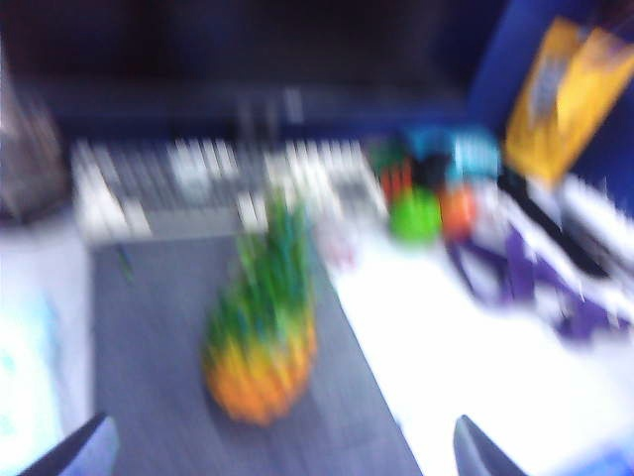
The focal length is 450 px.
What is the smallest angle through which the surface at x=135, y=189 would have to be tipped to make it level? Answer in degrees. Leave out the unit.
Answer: 13
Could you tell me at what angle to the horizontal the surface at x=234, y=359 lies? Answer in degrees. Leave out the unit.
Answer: 73
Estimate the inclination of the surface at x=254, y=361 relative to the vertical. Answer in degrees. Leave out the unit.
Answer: 18
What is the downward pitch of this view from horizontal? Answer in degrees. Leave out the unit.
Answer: 40
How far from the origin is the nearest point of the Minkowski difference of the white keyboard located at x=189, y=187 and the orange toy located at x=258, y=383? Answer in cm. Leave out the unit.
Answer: 19
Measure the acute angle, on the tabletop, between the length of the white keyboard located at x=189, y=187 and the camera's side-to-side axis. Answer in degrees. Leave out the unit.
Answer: 22
